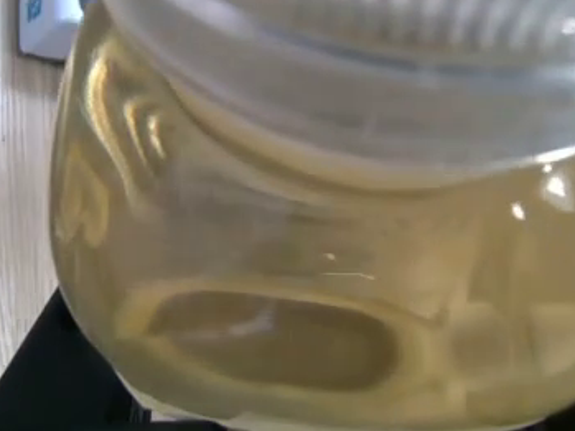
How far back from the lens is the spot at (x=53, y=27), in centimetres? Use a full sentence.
From the viewpoint of this photo, the spot at (x=53, y=27) is 29.6 centimeters away.
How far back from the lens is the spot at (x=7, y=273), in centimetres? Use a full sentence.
The depth of the spot at (x=7, y=273) is 29.5 centimeters.
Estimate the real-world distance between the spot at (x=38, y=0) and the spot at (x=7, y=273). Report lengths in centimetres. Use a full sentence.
The Euclidean distance from the spot at (x=38, y=0) to the spot at (x=7, y=273) measures 16.0 centimeters.
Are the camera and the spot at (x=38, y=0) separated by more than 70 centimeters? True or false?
False.
